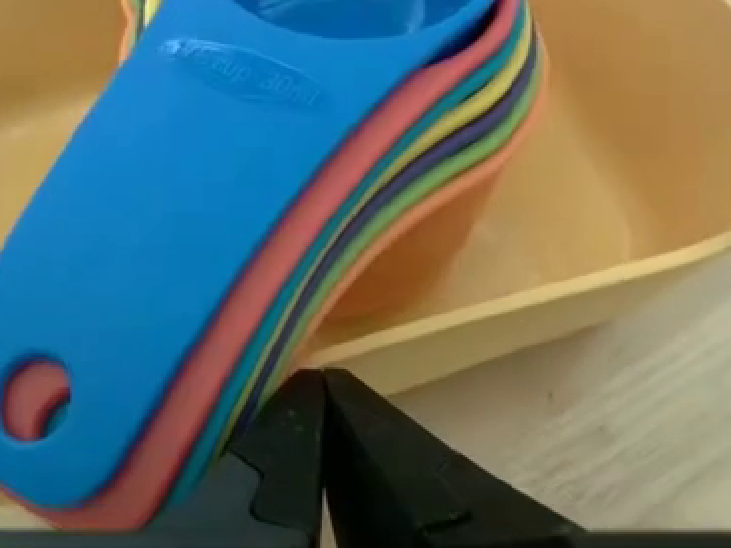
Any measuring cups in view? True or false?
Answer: true
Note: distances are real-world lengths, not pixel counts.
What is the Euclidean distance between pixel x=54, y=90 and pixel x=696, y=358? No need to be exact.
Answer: 0.19 m
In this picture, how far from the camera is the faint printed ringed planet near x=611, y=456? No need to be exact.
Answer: can't see any faint printed ringed planet
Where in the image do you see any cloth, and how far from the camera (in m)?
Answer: not visible
